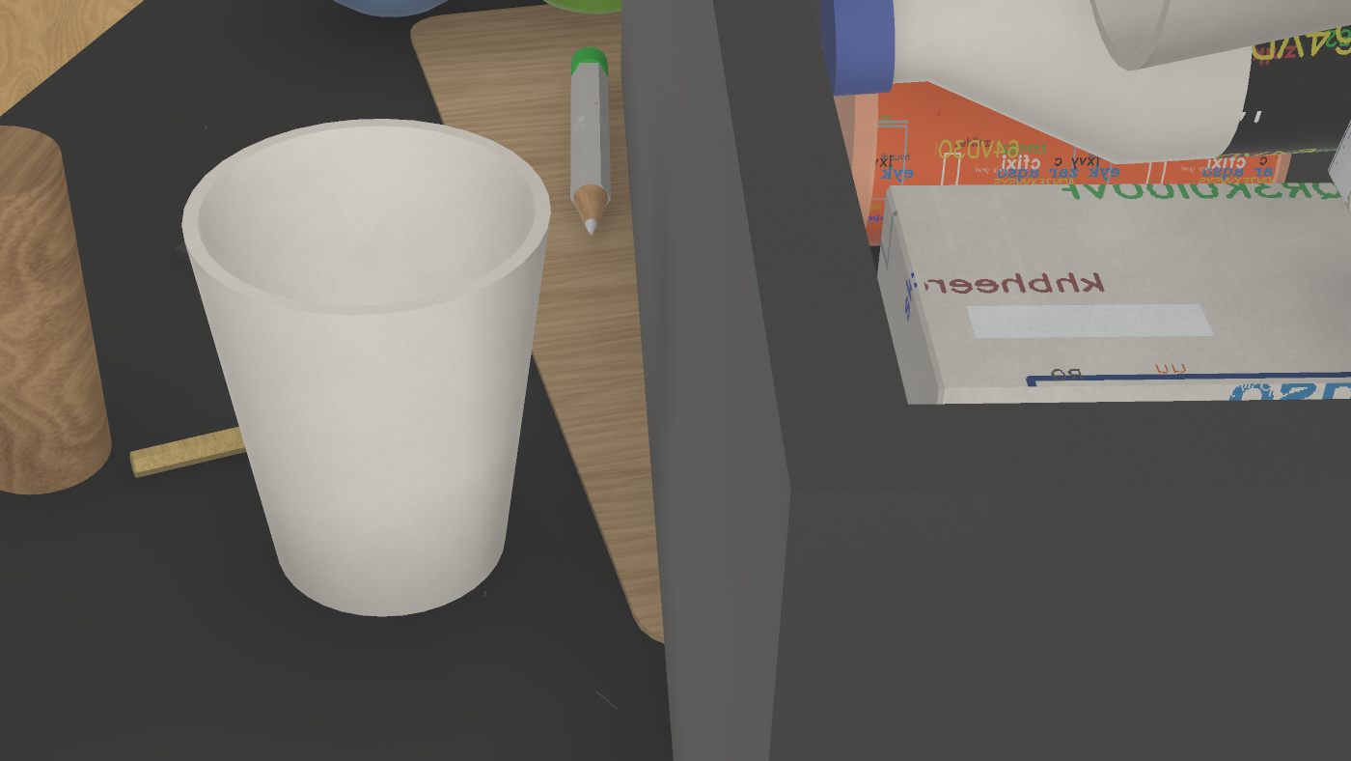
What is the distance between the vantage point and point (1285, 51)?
0.435 meters

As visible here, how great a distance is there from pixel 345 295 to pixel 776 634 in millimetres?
247

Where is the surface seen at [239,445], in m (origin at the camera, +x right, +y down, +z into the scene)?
(-0.101, 0.015, 0.473)

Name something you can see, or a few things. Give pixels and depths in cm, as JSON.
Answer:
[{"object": "pencil", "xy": [590, 135], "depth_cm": 57.3}]

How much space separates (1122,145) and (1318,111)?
42 mm

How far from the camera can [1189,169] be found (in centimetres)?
50.6

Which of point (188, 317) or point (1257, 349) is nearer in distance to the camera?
point (1257, 349)

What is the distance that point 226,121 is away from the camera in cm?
59.7

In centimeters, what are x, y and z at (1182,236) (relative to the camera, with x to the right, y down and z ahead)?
(9.4, -2.7, 37.9)

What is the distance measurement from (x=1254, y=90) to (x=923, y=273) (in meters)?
0.116

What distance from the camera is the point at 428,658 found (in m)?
0.425

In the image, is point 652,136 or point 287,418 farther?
point 652,136

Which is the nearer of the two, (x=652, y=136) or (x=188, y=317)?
(x=652, y=136)

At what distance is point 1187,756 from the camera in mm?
231

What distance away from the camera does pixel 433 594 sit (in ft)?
1.422

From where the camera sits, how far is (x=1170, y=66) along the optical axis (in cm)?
43.5

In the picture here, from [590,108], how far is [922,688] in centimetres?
38.4

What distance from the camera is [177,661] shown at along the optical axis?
1.384 feet
